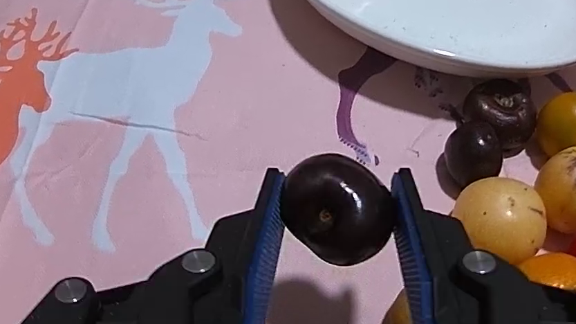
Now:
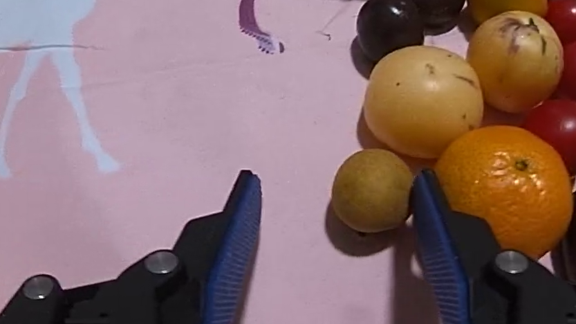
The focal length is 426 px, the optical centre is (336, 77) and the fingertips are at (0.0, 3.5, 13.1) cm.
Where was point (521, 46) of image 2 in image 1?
out of view
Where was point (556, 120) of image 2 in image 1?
out of view
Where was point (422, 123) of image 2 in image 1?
[501, 246]
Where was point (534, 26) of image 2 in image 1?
out of view
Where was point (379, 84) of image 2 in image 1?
[468, 210]
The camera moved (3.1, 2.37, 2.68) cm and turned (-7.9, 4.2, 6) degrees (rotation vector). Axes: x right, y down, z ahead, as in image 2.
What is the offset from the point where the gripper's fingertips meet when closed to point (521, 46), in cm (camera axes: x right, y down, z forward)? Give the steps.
Same point in image 1: out of view, so can't triangulate
Depth ≈ 14.2 cm
Right of the camera ≈ 6.6 cm
Down from the camera ≈ -1.1 cm
Offset = (right, down, depth) − fingertips = (6.6, -1.1, 14.2) − (0.0, 3.5, 13.1) = (6.6, -4.6, 1.1) cm
Would closing now pinch that exact spot? no
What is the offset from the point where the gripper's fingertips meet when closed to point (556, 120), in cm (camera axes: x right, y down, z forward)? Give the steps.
Same point in image 1: out of view, so can't triangulate
Depth ≈ 13.7 cm
Right of the camera ≈ 7.9 cm
Down from the camera ≈ 1.5 cm
Offset = (right, down, depth) − fingertips = (7.9, 1.5, 13.7) − (0.0, 3.5, 13.1) = (7.9, -2.0, 0.6) cm
Would closing now pinch that exact spot? no
